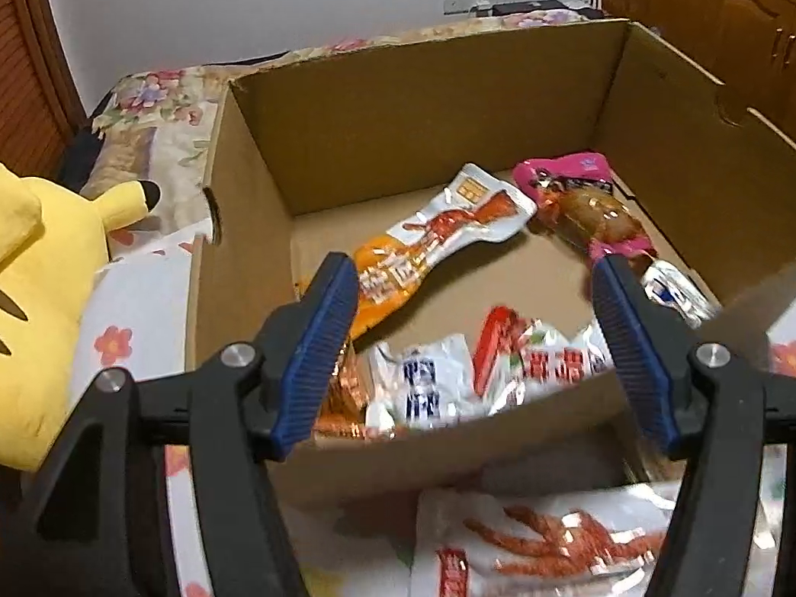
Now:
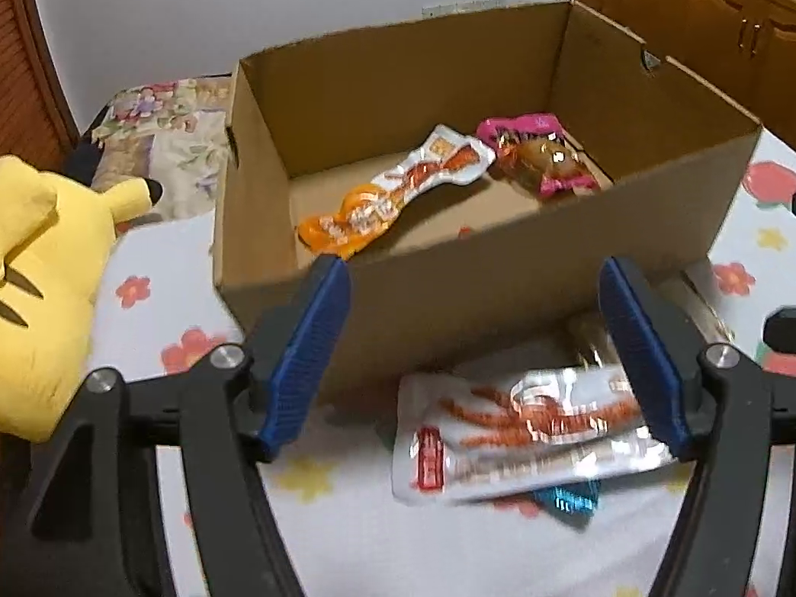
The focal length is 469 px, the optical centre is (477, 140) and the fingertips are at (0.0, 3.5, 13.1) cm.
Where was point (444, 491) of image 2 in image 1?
out of view
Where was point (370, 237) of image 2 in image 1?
[386, 310]
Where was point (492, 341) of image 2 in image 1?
[529, 449]
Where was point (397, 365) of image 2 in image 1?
[416, 476]
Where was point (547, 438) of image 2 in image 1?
[588, 567]
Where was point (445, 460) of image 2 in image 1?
[470, 583]
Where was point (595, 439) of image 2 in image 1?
[640, 567]
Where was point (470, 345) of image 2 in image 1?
[504, 458]
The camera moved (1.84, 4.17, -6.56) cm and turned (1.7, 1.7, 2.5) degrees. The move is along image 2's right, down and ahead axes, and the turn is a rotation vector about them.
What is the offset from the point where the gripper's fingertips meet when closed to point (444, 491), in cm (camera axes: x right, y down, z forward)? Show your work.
Match in image 1: out of view, so can't triangulate
Depth ≈ 19.2 cm
Right of the camera ≈ -1.7 cm
Down from the camera ≈ 18.1 cm
Offset = (right, down, depth) - fingertips = (-1.7, 18.1, 19.2) - (0.0, 3.5, 13.1) = (-1.7, 14.6, 6.1) cm
Would the fingertips close on that exact spot? no
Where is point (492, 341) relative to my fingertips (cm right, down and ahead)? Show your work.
Match in image 1: (529, 449)
Lens distortion: too large to triangulate
Depth ≈ 25.3 cm
Right of the camera ≈ 0.9 cm
Down from the camera ≈ 11.6 cm
Offset = (right, down, depth) - fingertips = (0.9, 11.6, 25.3) - (0.0, 3.5, 13.1) = (0.9, 8.1, 12.2) cm
Would the fingertips close on that exact spot? no
